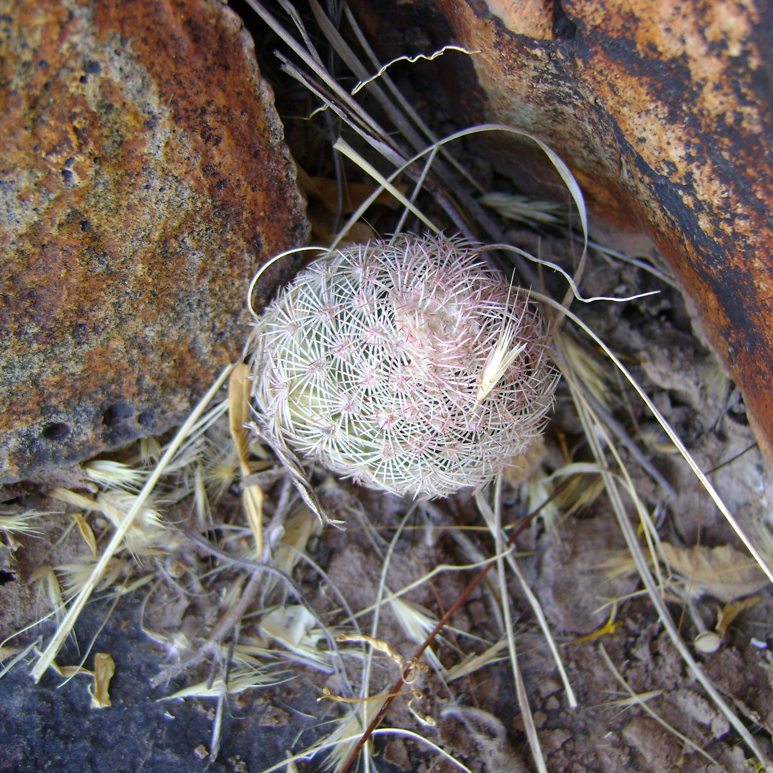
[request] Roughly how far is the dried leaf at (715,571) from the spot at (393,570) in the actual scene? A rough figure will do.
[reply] 7 cm
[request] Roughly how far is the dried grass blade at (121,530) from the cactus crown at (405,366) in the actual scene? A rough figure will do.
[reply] 7 cm
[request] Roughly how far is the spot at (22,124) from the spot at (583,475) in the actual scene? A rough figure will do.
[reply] 12 cm
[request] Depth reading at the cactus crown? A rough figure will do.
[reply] 12 cm
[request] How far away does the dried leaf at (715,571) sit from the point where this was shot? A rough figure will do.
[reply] 16 cm
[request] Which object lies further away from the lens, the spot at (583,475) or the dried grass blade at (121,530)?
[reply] the spot at (583,475)
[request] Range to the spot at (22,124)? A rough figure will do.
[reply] 11 cm
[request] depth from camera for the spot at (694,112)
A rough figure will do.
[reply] 10 cm
